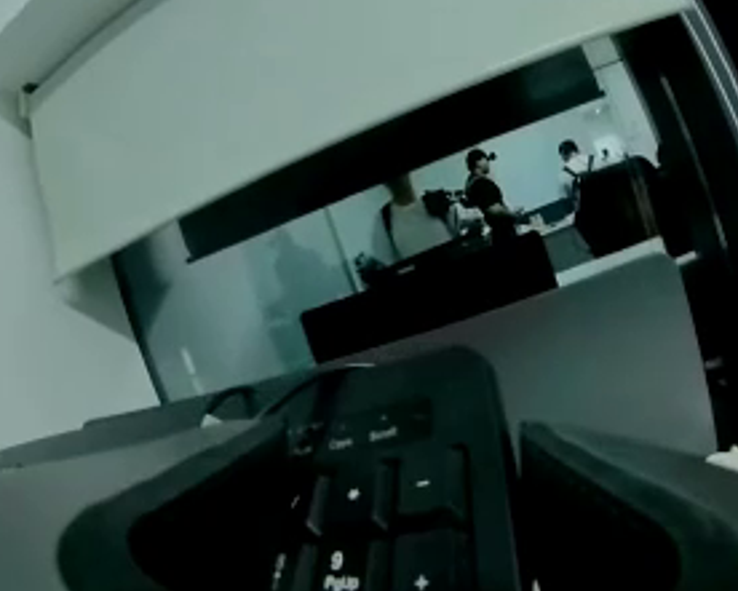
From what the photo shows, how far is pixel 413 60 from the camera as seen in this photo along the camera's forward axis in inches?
22.77

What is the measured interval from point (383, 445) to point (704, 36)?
2.637 ft

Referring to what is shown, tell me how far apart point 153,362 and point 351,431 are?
1.075m

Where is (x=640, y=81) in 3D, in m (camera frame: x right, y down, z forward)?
(0.634, -0.479, 0.737)

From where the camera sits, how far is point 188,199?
0.722 m

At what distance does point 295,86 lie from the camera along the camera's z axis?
2.106ft

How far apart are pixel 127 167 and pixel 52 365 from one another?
17.67 inches

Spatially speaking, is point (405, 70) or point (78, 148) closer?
point (405, 70)

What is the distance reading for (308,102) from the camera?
63.6 cm

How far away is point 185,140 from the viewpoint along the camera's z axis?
2.364ft

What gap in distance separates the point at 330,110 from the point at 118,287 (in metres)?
0.733

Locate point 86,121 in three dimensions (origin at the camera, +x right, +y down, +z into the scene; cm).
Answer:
(-69.1, -39.4, 81.2)

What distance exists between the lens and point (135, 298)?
1.008 m

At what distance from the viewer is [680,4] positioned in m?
0.455

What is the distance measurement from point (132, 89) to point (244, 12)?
32.0 cm

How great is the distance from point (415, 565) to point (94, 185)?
1007mm

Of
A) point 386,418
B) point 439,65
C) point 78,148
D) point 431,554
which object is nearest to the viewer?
point 431,554

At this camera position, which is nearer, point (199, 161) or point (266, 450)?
point (266, 450)

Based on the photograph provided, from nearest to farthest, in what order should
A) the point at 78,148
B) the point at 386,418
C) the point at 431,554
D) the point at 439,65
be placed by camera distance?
the point at 431,554 → the point at 386,418 → the point at 439,65 → the point at 78,148

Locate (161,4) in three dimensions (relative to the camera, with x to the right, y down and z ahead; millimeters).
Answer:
(-498, -656, 736)

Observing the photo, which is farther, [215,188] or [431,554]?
[215,188]

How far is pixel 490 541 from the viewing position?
2.87 inches

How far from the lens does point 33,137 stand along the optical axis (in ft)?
2.579
